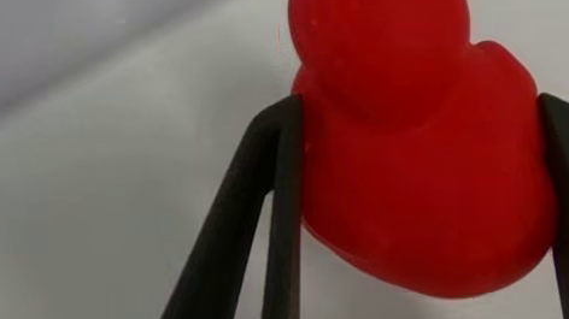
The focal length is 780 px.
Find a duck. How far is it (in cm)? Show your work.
Location: (421, 165)
Endpoints: (304, 122), (539, 102)
Span in the image = √((539 - 304)² + (122 - 102)²) = 236 px
Actual span ≈ 3.7 cm
Depth = focal length × actual span / span in the image = 780 × 3.7 / 236 = 12.2 cm
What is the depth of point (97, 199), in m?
0.207
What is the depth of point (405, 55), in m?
0.111
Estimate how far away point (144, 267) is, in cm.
19.6
